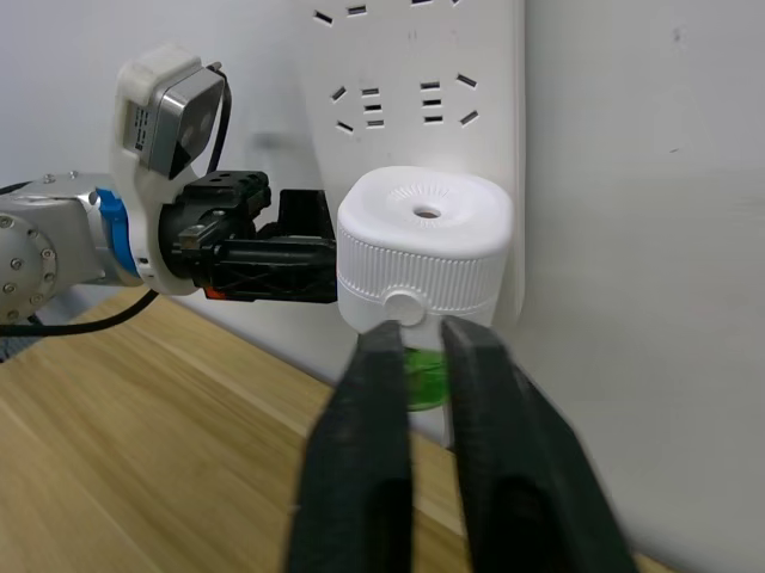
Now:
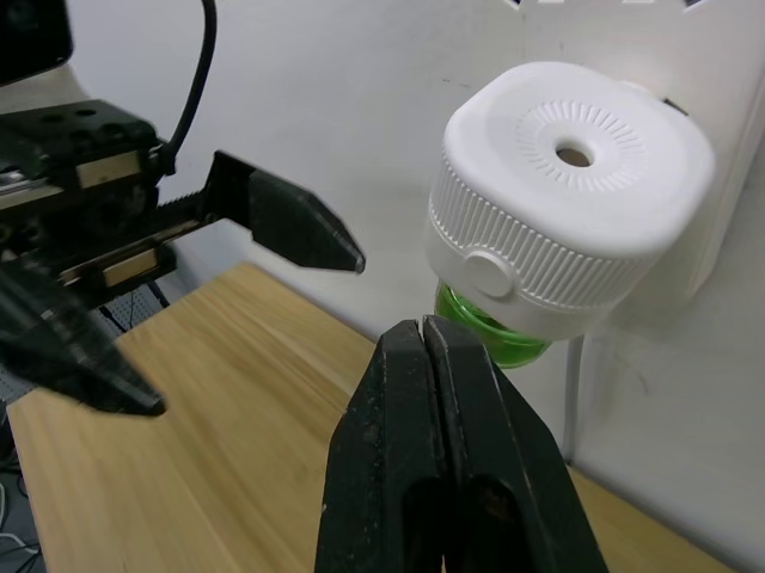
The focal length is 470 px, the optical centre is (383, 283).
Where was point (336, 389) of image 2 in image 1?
[231, 394]
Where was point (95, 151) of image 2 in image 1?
moved
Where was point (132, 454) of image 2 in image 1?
[28, 472]
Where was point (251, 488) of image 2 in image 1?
[155, 486]
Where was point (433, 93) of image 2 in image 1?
[301, 154]
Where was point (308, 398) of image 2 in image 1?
[206, 404]
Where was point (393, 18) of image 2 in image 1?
[268, 97]
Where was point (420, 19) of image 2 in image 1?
[288, 102]
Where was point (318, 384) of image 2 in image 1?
[214, 392]
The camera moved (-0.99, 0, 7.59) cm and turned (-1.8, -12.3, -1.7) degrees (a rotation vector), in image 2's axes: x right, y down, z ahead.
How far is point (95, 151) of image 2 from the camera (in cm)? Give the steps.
In image 1: it moved, so can't triangulate
Estimated depth ≈ 13.6 cm
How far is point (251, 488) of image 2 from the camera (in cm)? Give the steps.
In image 1: (155, 486)
Lens distortion: small
Without the rotation = (155, 486) rotated by (1.8, 12.3, 1.7) degrees = (266, 449)
Disparity in y = 449 − 488 = -39 px
Pixels from centre = 449 − 283 = 166 px
Depth = (focal length × move down − pixels from centre × move ahead) / disparity = (470 × 0 − 166 × 7.59) / (-39) = (0 − 1259.94) / (-39) = -1259.94 / (-39) = 32.3 cm
